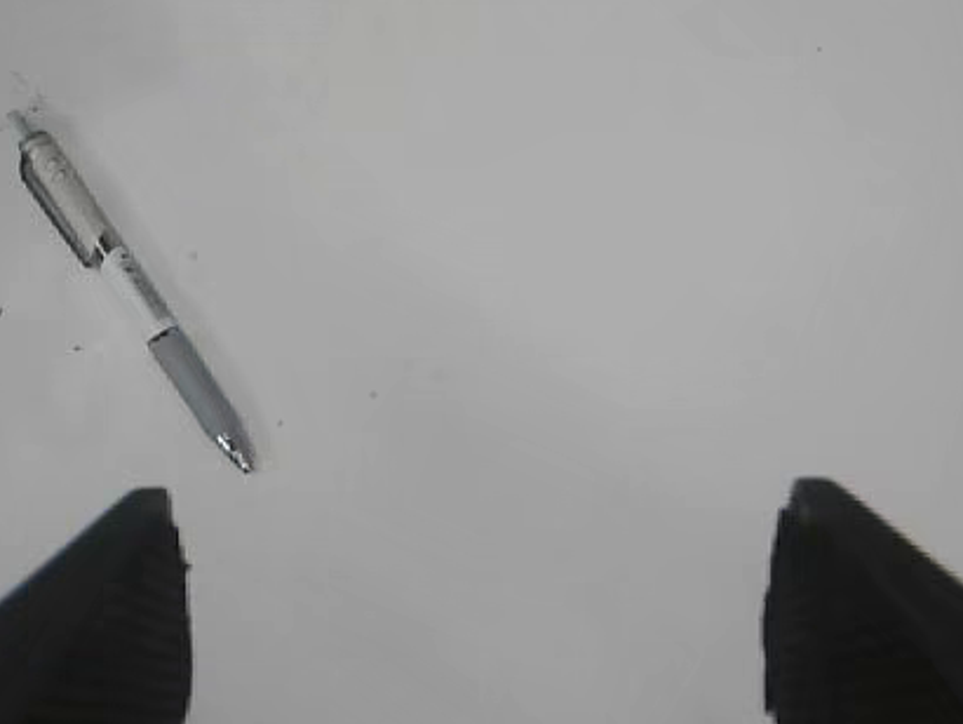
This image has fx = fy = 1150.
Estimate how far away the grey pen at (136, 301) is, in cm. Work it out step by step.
Actual span ≈ 14.9 cm
Endpoints: (10, 120), (252, 466)
Span in the image = sqrt((252 - 10)^2 + (466 - 120)^2) = 422 px
Distance from the camera = focal length * actual span / span in the image = 1150 * 14.9 / 422 = 40.6 cm
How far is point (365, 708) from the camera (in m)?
0.388
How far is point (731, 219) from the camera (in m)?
0.416
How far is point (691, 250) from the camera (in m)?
0.414
